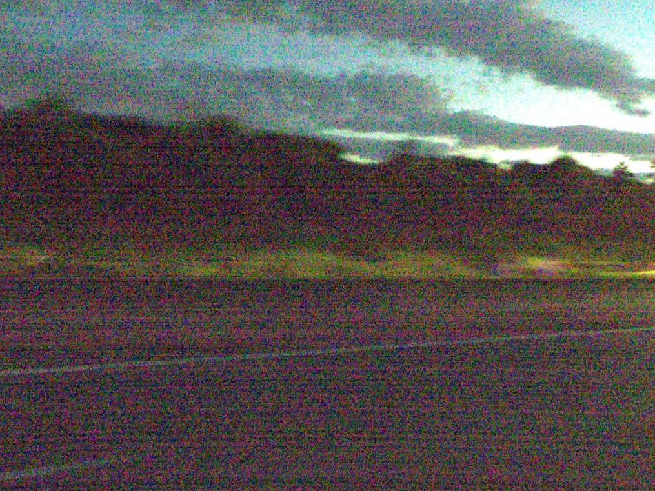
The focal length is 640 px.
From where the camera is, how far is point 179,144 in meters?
36.2

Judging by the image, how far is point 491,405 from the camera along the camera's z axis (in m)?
6.20

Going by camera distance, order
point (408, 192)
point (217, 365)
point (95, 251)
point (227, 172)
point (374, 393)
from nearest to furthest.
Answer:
point (374, 393), point (217, 365), point (95, 251), point (227, 172), point (408, 192)

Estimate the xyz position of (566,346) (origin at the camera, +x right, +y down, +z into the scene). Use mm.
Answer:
(3939, 1600, 10518)

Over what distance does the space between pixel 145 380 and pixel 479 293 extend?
27.4 feet

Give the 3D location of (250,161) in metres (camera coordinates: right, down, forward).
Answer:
(-4.63, -4.79, 37.83)

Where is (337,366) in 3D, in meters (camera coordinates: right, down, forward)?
(0.12, 1.49, 8.09)

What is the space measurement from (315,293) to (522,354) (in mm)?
3743

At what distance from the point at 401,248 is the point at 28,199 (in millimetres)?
21821

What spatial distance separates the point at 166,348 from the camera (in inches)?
367

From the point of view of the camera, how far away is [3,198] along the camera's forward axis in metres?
29.7

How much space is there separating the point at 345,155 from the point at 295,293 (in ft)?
115

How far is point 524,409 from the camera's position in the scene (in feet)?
20.2

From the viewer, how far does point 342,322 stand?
37.8 feet

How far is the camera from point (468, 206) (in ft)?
150

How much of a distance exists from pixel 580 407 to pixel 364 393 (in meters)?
2.13

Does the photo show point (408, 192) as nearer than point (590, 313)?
No

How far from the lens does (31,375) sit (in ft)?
23.4

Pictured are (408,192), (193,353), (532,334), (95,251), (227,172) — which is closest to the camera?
(193,353)

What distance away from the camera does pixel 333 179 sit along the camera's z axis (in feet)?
131

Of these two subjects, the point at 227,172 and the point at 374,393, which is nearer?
the point at 374,393

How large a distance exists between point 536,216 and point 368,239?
16.8 metres

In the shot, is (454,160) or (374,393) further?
(454,160)
